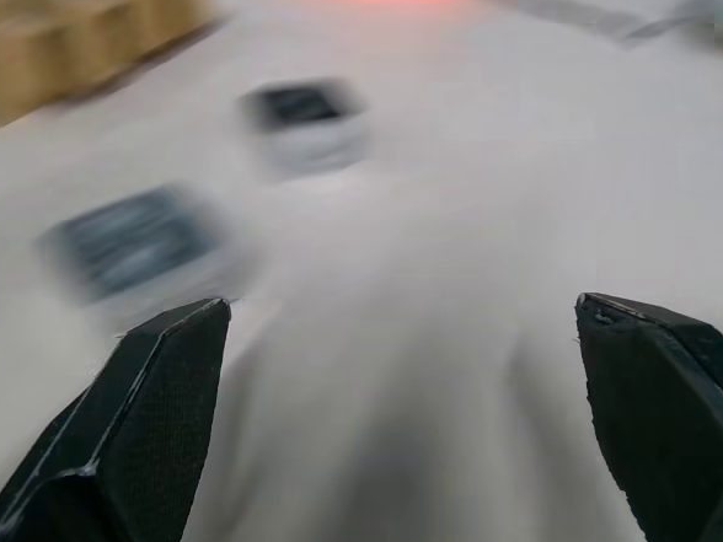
Operator: How far away does pixel (333, 175) sit from the point where this was shot in centimetres?
Robot: 21.2
Operator: depth of pixel (236, 503)
Answer in centimetres.
Robot: 11.0
Operator: Compared to pixel (343, 481), how much farther from the lens is pixel (212, 285) in centimetres?
Robot: 3.6
Operator: From the camera, how far is pixel (189, 253) in centimetres?
Robot: 15.9
Operator: Does the gap between the lens and pixel (311, 181) exceed 9 centimeters? (yes/no)
Robot: yes
Operator: What's the depth to pixel (685, 328) in centimetres?
Robot: 7.4
